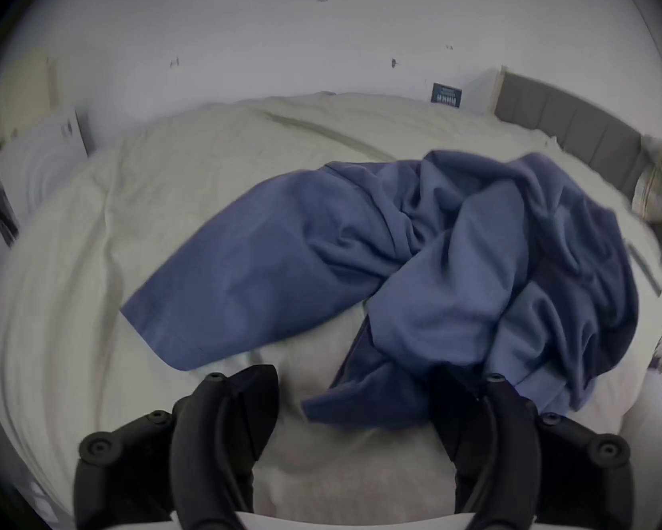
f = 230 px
Give the depth of the spot at 289,130 relative to the camera.
Estimated at 33.2 centimetres.
Guess how far the spot at 465,119 is from the lens.
The spot at 465,119 sits about 56.0 centimetres away.
Next: the spot at 161,198 or the spot at 346,260, which is closer to the camera?
Looks like the spot at 346,260.
is the spot at 376,230 more distant from the lens than the spot at 277,111
Yes or no?
no
Along the viewing direction, how far away is the spot at 352,206?
The camera is 18.0 centimetres from the spot at 352,206.
